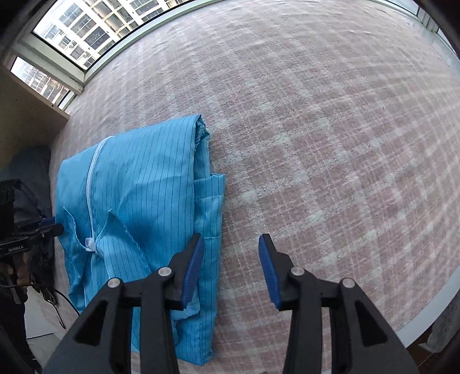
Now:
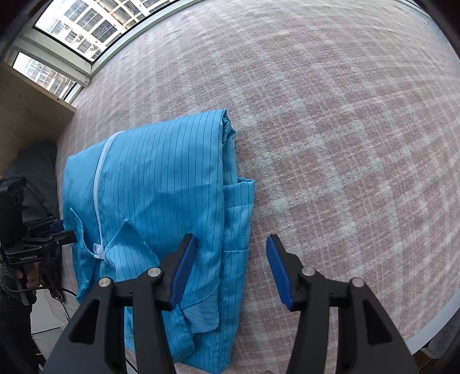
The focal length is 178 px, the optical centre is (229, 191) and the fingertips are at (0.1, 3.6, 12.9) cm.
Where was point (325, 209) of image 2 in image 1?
[292, 199]
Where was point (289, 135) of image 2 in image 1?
[257, 135]
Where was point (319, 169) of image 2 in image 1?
[285, 164]
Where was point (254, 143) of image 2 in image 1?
[227, 143]
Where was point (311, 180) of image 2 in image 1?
[278, 173]
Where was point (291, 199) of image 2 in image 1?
[259, 191]
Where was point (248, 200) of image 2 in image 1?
[218, 191]
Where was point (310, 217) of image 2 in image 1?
[277, 207]
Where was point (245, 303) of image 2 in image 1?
[222, 291]
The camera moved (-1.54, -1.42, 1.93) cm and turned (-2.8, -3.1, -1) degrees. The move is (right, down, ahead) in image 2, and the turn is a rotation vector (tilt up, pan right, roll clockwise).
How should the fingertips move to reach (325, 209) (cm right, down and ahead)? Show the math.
Match in image 1: (292, 199)
Lens distortion: too large to triangulate
Estimated depth ≈ 13.6 cm
Right of the camera ≈ 8.2 cm
Down from the camera ≈ 1.5 cm
From the fingertips = (right, down, depth) - fingertips = (8.2, 1.5, 13.6) - (0.1, 3.6, 12.9) = (8.1, -2.1, 0.7) cm
Would the fingertips close on that exact spot? no
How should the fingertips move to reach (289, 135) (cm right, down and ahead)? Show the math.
Match in image 1: (257, 135)
Lens distortion: too large to triangulate
Estimated depth ≈ 15.2 cm
Right of the camera ≈ 5.5 cm
Down from the camera ≈ -5.2 cm
From the fingertips = (right, down, depth) - fingertips = (5.5, -5.2, 15.2) - (0.1, 3.6, 12.9) = (5.4, -8.8, 2.3) cm
Would the fingertips close on that exact spot? no
